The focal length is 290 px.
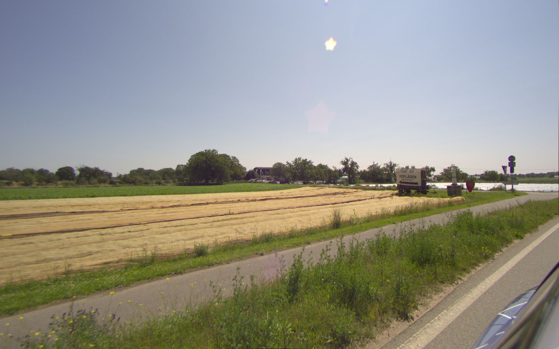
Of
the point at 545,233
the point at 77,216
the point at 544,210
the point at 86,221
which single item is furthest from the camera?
the point at 77,216

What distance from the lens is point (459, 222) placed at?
7.62 metres

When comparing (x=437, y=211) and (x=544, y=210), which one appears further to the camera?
(x=437, y=211)

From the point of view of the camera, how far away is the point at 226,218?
17.3 metres

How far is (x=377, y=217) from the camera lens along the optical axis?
1372 centimetres

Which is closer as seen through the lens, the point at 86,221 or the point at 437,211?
the point at 437,211

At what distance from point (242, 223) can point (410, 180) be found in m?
25.8

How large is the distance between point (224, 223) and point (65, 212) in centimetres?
1627

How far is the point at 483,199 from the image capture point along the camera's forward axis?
22573 mm

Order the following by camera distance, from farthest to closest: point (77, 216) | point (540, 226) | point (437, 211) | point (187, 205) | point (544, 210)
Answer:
point (187, 205) → point (77, 216) → point (437, 211) → point (544, 210) → point (540, 226)

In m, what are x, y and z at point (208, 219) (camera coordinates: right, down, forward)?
(-3.91, 2.73, 16.94)

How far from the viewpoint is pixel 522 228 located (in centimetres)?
756

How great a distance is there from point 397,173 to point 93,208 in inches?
1312

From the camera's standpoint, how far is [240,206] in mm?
25825

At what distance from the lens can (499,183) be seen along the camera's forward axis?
38894 mm

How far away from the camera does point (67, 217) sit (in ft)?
64.1

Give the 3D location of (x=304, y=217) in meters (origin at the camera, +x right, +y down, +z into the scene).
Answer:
(1.66, 2.59, 16.91)

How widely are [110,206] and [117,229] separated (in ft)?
58.9

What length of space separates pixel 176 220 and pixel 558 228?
1668 cm

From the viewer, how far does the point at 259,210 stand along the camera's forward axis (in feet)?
73.4

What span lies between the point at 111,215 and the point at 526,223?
74.8 ft

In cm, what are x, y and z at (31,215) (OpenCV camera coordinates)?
(-1841, 325, 2182)

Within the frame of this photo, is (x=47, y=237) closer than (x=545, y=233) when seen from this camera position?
No
